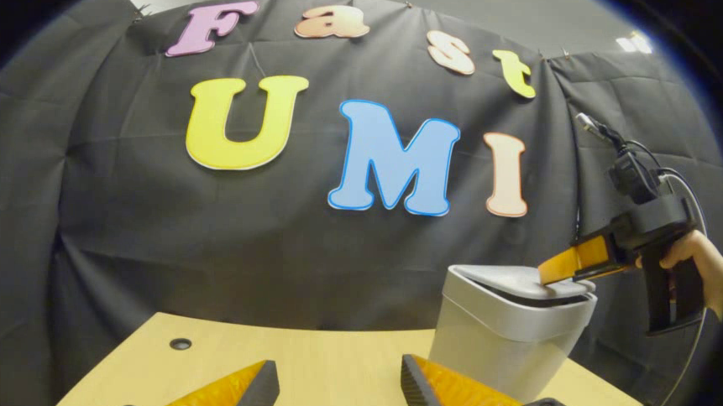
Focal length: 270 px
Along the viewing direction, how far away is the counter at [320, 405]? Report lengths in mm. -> Maybe 352 mm.
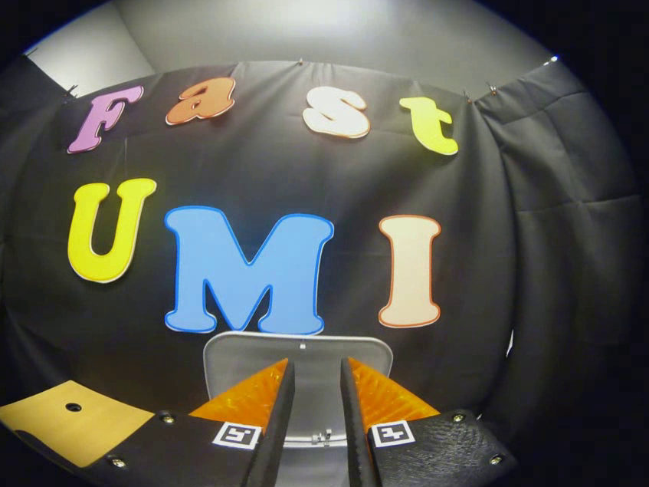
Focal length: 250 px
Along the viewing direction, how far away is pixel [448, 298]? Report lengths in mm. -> Maybe 561 mm.
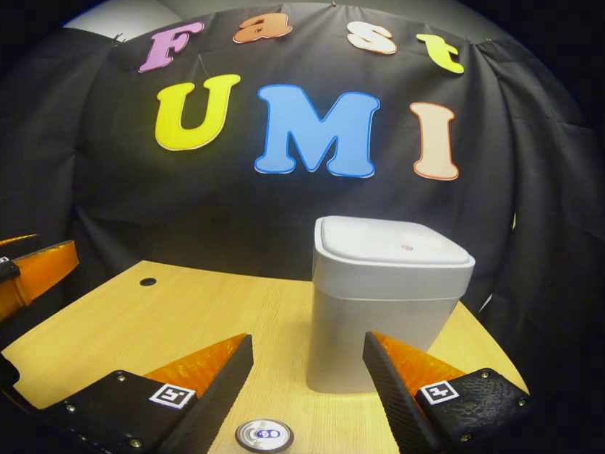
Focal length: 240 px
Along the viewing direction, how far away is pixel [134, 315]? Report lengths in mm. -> Maybe 395 mm.
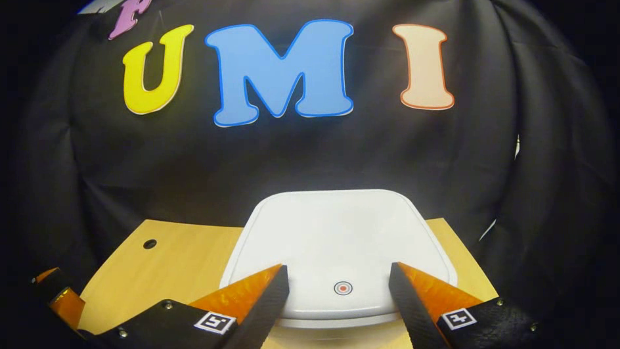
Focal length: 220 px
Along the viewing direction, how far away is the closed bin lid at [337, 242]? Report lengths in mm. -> Maybe 202 mm.
